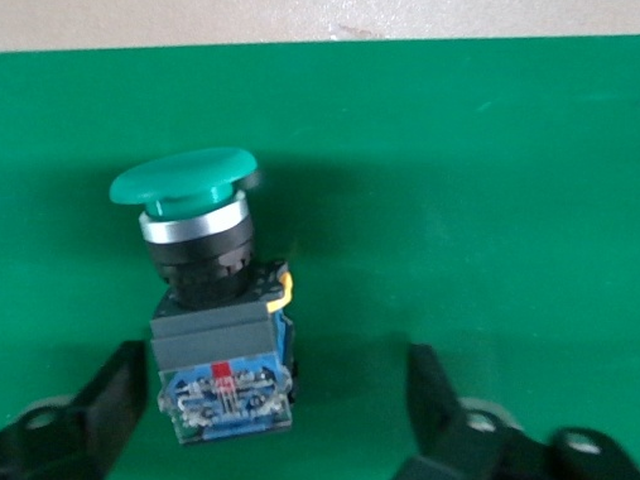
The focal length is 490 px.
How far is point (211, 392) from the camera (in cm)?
12.4
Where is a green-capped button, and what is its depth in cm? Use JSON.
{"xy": [179, 186], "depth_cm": 11.9}
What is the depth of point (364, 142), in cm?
14.3
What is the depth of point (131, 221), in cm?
14.6
